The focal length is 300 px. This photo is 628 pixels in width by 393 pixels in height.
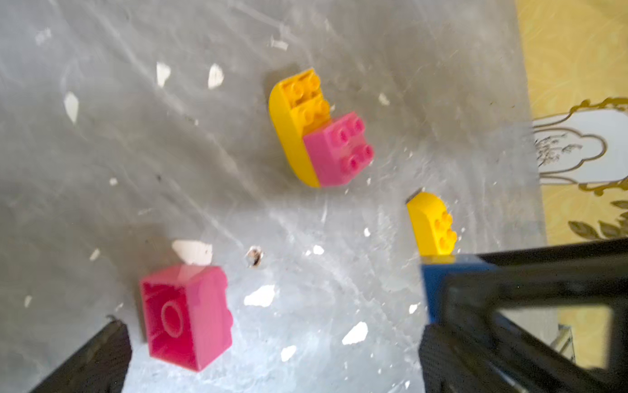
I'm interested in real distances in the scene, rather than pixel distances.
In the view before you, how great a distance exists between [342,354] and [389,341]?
0.057 meters

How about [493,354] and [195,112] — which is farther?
[195,112]

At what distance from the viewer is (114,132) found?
12.2 cm

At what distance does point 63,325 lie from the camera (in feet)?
0.358

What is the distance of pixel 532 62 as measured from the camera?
0.680 metres

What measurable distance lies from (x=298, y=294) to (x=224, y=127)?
0.106 metres

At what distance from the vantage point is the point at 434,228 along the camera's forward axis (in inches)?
11.28

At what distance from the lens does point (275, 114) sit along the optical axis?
0.596ft

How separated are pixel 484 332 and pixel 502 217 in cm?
42.9

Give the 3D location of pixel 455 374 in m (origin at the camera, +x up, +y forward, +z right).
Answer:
(-0.041, 0.087, 0.034)

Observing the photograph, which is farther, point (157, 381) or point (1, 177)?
point (157, 381)

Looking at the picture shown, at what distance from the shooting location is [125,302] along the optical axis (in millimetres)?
125

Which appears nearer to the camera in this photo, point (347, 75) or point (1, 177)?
point (1, 177)

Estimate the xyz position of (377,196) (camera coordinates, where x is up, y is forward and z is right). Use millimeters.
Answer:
(2, 263, 50)

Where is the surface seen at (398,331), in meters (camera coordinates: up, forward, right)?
(-0.101, 0.270, 0.066)

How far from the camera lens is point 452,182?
368 millimetres

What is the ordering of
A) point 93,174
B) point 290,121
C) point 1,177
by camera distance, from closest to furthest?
point 1,177, point 93,174, point 290,121

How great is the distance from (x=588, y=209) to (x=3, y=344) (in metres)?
0.819

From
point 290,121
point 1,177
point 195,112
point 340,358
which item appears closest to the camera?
point 1,177

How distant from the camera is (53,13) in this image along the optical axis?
0.348ft

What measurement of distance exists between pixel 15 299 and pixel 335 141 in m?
0.150

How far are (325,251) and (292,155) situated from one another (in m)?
0.068

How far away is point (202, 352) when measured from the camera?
0.415ft
